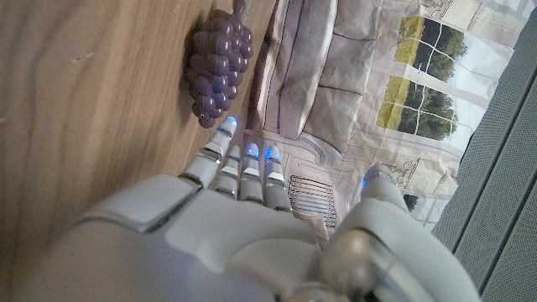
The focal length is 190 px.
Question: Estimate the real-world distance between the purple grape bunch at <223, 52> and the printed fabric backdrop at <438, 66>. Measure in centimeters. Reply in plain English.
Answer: Straight-line distance, the purple grape bunch at <223, 52> to the printed fabric backdrop at <438, 66>: 74.6 centimeters.

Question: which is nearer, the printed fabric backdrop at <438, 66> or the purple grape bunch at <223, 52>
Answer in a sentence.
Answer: Weighing the printed fabric backdrop at <438, 66> against the purple grape bunch at <223, 52> for camera distance, the nearer is the purple grape bunch.

